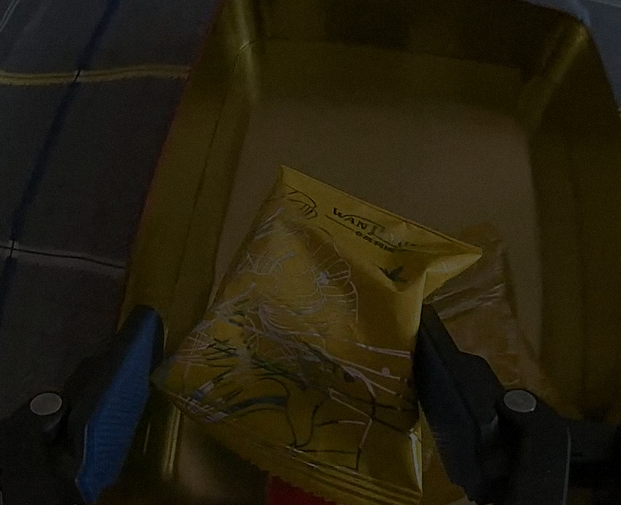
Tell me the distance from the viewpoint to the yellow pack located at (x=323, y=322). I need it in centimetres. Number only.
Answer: 10.1
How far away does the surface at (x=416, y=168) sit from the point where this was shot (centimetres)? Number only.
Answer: 19.6
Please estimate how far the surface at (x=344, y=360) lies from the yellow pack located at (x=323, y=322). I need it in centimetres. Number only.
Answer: 1.0
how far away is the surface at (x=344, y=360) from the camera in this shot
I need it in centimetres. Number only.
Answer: 9.8
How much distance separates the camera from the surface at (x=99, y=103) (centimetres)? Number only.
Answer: 21.4
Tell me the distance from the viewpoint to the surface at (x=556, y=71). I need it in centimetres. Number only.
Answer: 19.7
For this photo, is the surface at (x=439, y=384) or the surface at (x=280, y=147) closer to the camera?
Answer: surface at (x=439, y=384)
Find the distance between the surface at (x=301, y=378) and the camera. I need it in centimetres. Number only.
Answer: 9.7
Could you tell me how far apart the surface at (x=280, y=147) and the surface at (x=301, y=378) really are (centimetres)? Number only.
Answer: 12.9
